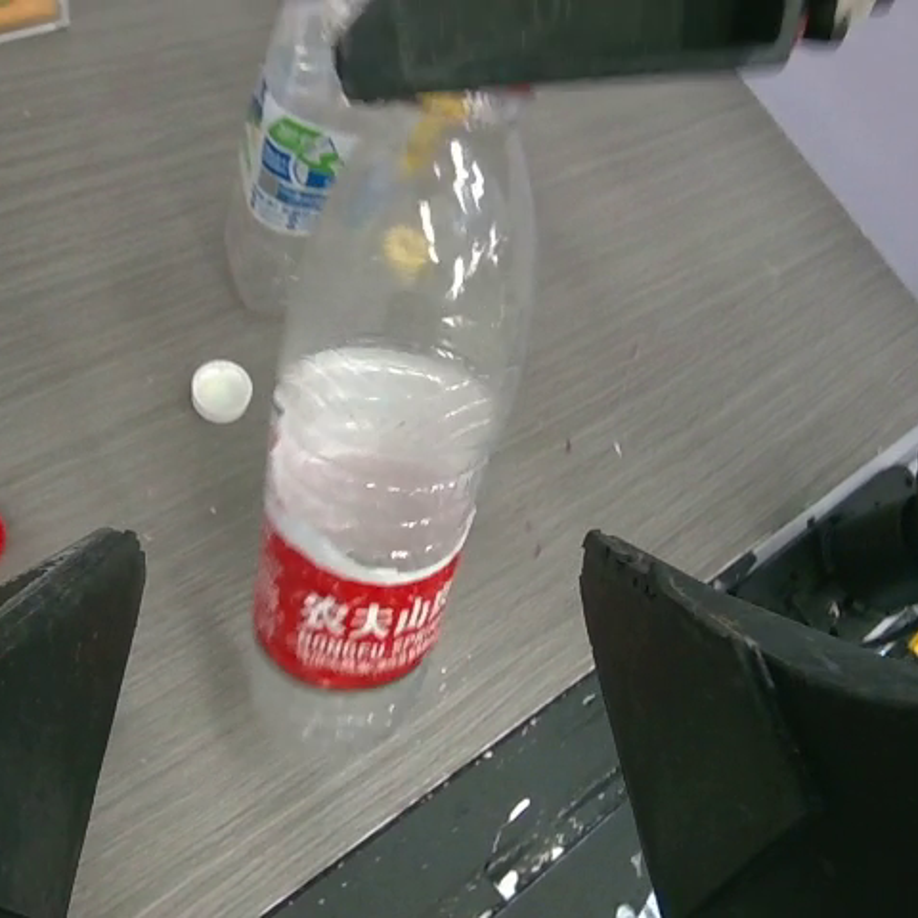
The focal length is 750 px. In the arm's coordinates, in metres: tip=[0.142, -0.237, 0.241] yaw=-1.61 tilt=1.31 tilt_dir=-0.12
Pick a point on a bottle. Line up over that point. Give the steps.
Bottle: pixel (412, 287)
Where the gripper would land: (283, 636)
Gap right in the picture ≈ 0.009 m
Gap up in the picture ≈ 0.061 m
Picture right, in the arm's axes = (cos(yaw), sin(yaw)) = (cos(-1.61), sin(-1.61)) = (-0.039, -0.999)
Picture up, in the arm's axes = (-sin(yaw), cos(yaw)) = (0.999, -0.039)
Move = gap right · picture right + gap up · picture up = 0.009 · (-0.039, -0.999) + 0.061 · (0.999, -0.039) = (0.061, -0.011) m
Goal = tip + move = (0.142, -0.237) + (0.061, -0.011) = (0.203, -0.248) m
Length of the move = √(0.061² + (-0.011)²) = 0.062 m
Lined up before the move (within 0.02 m)? 0.062 ≥ 0.02, so no
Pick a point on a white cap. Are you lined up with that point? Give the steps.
White cap: pixel (220, 387)
Where the gripper would land: (283, 636)
Gap right in the picture ≈ -0.017 m
Gap up in the picture ≈ 0.153 m
Picture right, in the arm's axes = (cos(yaw), sin(yaw)) = (cos(-1.61), sin(-1.61)) = (-0.039, -0.999)
Picture up, in the arm's axes = (-sin(yaw), cos(yaw)) = (0.999, -0.039)
Move = gap right · picture right + gap up · picture up = -0.017 · (-0.039, -0.999) + 0.153 · (0.999, -0.039) = (0.154, 0.011) m
Goal = tip + move = (0.142, -0.237) + (0.154, 0.011) = (0.296, -0.226) m
Length of the move = √(0.154² + 0.011²) = 0.154 m
Lined up (within 0.02 m)? 0.154 ≥ 0.02, so no
